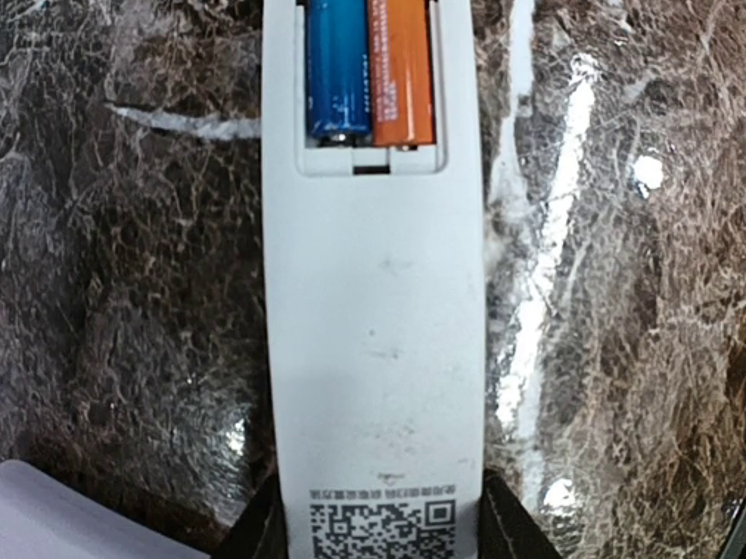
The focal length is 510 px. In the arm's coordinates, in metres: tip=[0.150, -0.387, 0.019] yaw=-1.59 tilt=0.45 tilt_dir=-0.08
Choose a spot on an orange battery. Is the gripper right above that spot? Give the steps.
Orange battery: pixel (403, 111)
Where the gripper would land: (384, 495)
Gap right in the picture ~ 0.004 m
Gap up in the picture ~ 0.071 m
Picture right, in the arm's axes = (cos(yaw), sin(yaw)) = (cos(-1.59), sin(-1.59)) = (-0.019, -1.000)
Picture up, in the arm's axes = (-sin(yaw), cos(yaw)) = (1.000, -0.019)
Move = gap right * picture right + gap up * picture up = 0.004 * (-0.019, -1.000) + 0.071 * (1.000, -0.019) = (0.071, -0.005) m
New position = tip + move = (0.150, -0.387) + (0.071, -0.005) = (0.221, -0.392) m
Length of the move = sqrt(0.071**2 + (-0.005)**2) = 0.071 m
Lined up (within 0.02 m)? 0.071 >= 0.02, so no
